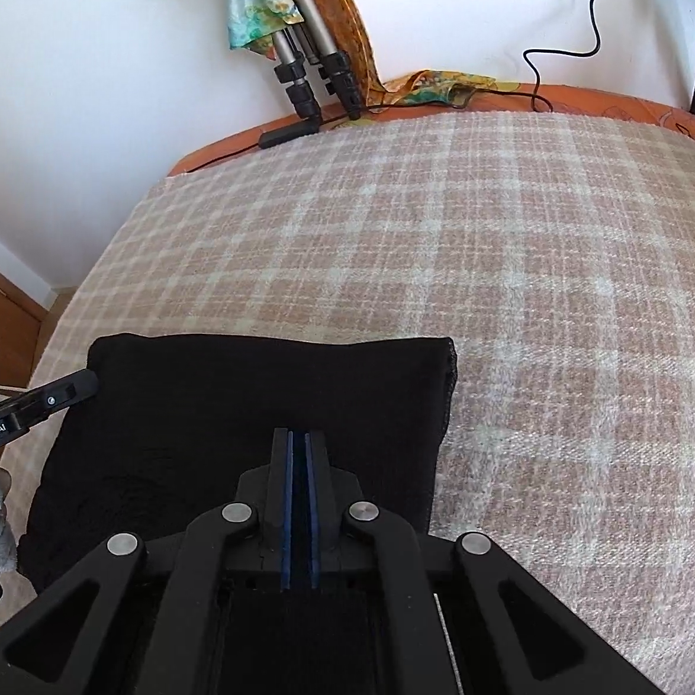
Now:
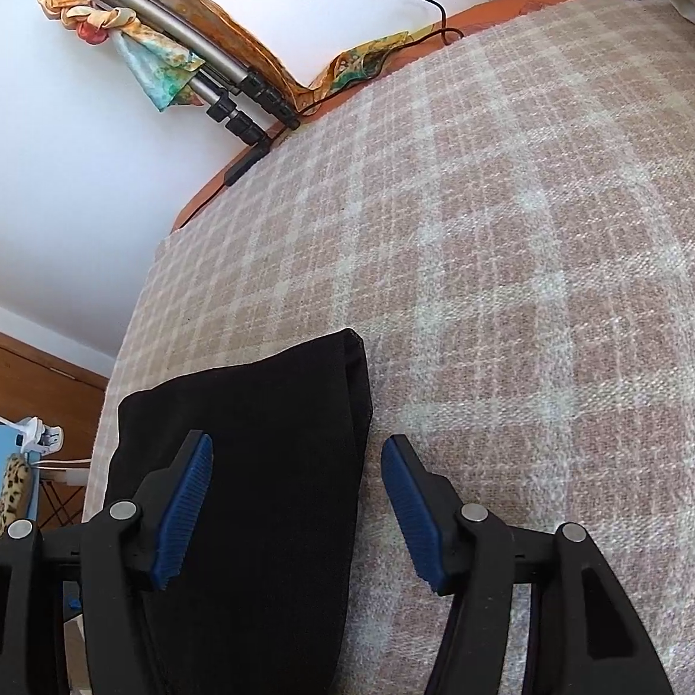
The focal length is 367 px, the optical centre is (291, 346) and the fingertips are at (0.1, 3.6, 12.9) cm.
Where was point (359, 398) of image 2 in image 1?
[444, 409]
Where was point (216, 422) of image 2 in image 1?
[259, 394]
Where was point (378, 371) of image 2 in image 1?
[454, 388]
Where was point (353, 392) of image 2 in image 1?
[444, 403]
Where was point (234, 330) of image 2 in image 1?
[266, 299]
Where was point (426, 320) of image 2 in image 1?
[505, 355]
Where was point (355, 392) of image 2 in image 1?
[444, 403]
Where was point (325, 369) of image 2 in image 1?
[429, 373]
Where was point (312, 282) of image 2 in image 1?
[380, 280]
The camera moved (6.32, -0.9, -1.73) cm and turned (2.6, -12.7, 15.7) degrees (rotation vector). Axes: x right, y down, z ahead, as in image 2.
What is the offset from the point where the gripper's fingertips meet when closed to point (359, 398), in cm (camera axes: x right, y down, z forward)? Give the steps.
In image 1: (444, 409)
Lens distortion: small
With the camera's turn undone = (444, 409) rotated by (-2.6, 12.7, -15.7) degrees = (568, 374)
Parallax in x = 568 − 359 = 209 px
Pixels from centre = 568 − 291 = 277 px
Depth = (focal length × move right − pixels from centre × move ahead) / parallax = (367 × 6.32 − 277 × (-1.73)) / 209 = (2319.44 − (-479.21)) / 209 = 2798.65 / 209 = 13.4 cm
Right of the camera = (x − centre x) × depth / focal length = (359 − 291) × 13.4 / 367 = 2.5 cm
Down from the camera = (y − centre y) × depth / focal length = (398 − 346) × 13.4 / 367 = 1.9 cm
From the fingertips = (right, down, depth) − fingertips = (2.5, 1.9, 13.4) − (0.1, 3.6, 12.9) = (2.4, -1.7, 0.5) cm
Between the fingers? maybe
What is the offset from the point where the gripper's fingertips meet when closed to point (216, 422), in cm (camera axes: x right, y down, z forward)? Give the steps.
In image 1: (259, 394)
Lens distortion: small
With the camera's turn undone = (259, 394) rotated by (-2.6, 12.7, -15.7) degrees = (357, 407)
Parallax in x = 357 − 216 = 141 px
Pixels from centre = 357 − 291 = 66 px
Depth = (focal length × move right − pixels from centre × move ahead) / parallax = (367 × 6.32 − 66 × (-1.73)) / 141 = (2319.44 − (-114.18)) / 141 = 2433.62 / 141 = 17.3 cm
Right of the camera ≈ -3.6 cm
Down from the camera ≈ 3.7 cm
From the fingertips = (right, down, depth) − fingertips = (-3.6, 3.7, 17.3) − (0.1, 3.6, 12.9) = (-3.7, 0.1, 4.4) cm
Between the fingers? no
